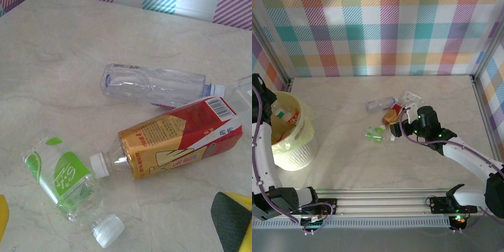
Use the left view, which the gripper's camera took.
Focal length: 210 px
Prompt: How much more must the gripper move forward for its fingers to be level with the green-labelled bottle at 64,181? No need to be exact. Reply in plain English.
Response: About 11 cm along the axis.

Prompt: from the fingertips, is the red-and-orange-labelled bottle at 180,139 under 32 cm away
(Y/N)
Response: Y

Prompt: Which side would I find the green-labelled bottle at 64,181 on relative to my fingers, left or right? Reply in plain English.
Response: Pretty sure it's left.

